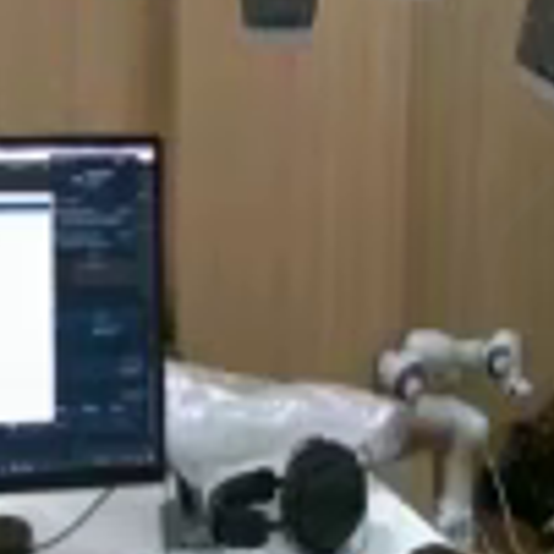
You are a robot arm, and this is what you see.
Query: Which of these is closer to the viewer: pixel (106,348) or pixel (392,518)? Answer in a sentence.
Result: Depth-wise, of pixel (106,348) and pixel (392,518), the nearer is pixel (106,348).
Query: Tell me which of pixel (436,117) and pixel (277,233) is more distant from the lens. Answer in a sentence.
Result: Seen from the camera, of pixel (436,117) and pixel (277,233) the further one is pixel (436,117).
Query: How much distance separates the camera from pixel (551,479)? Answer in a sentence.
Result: Relative to the camera, pixel (551,479) sits at a depth of 2.9m.
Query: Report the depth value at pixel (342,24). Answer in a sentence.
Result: The camera is separated from pixel (342,24) by 2.5m.
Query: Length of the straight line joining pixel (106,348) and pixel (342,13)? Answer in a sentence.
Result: A string stretched from pixel (106,348) to pixel (342,13) would measure 1.8m.
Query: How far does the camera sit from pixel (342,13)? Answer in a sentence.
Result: The z-distance from the camera to pixel (342,13) is 2.5m.
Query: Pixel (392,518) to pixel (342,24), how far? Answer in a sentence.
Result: The vector from pixel (392,518) to pixel (342,24) has a length of 1.6m.
